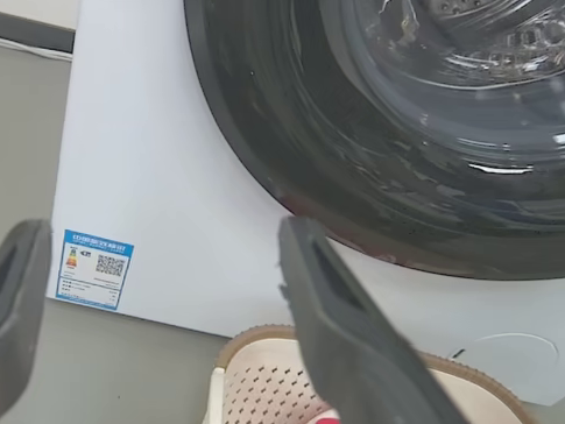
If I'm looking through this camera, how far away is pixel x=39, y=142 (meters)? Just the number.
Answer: 0.767
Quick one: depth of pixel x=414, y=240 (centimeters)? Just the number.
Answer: 50.7
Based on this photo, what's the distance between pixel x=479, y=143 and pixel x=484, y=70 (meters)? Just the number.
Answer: 0.057
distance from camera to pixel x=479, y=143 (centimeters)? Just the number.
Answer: 47.8
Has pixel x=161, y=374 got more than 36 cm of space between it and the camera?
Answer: yep
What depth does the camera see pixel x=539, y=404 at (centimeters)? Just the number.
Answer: 75.5
